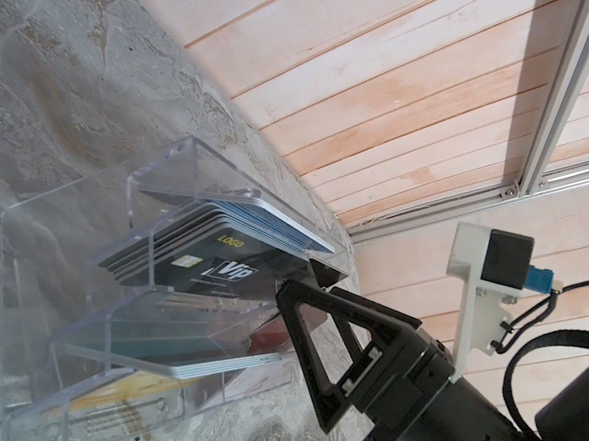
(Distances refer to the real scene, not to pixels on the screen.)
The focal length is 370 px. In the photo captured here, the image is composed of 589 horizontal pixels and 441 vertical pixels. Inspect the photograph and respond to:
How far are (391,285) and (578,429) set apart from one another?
662 millimetres

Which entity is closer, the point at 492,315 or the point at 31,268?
the point at 31,268

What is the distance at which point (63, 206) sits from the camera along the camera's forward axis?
0.203 meters

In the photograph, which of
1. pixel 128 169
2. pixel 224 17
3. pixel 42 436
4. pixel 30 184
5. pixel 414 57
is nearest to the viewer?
pixel 42 436

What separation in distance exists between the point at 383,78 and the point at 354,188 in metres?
0.255

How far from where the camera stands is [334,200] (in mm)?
743

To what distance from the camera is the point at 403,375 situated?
173 millimetres

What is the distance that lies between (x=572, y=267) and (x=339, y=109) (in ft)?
1.877

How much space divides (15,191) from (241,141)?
0.247 m

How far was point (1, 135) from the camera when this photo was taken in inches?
7.38

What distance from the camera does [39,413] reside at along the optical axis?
0.533ft

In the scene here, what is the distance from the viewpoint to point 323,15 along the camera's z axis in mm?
394

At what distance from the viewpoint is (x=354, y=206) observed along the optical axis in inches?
30.59

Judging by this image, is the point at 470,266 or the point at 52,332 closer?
the point at 52,332

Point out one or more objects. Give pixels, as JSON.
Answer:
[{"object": "black Vip card", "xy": [221, 273]}, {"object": "clear acrylic rack", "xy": [59, 250]}]

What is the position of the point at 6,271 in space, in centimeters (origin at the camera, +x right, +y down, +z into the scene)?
(-11.9, 2.2, 17.1)

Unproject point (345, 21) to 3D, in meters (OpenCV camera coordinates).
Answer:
(0.055, -0.186, 0.403)

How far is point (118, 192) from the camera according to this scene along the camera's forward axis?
240mm
